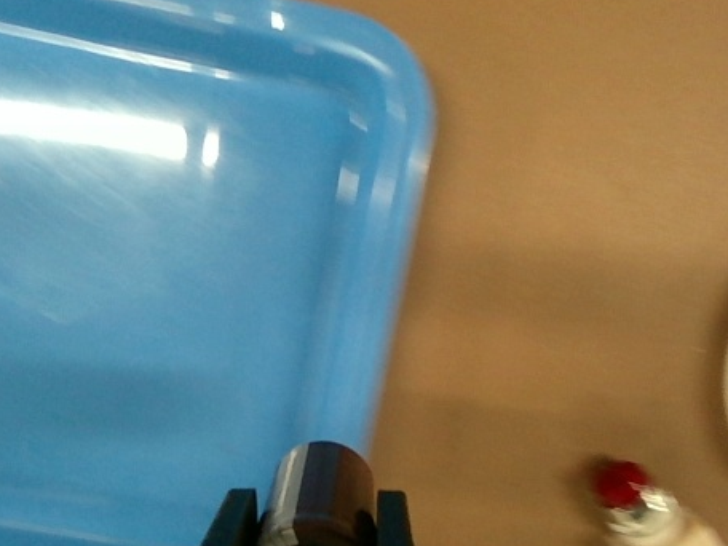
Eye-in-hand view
the spot at <725, 0> camera distance ... 26.8 cm.
the spot at <565, 232> camera depth ... 27.6 cm.
distance from the spot at <163, 198> to the capacitor @ <318, 530> ... 17.5 cm.
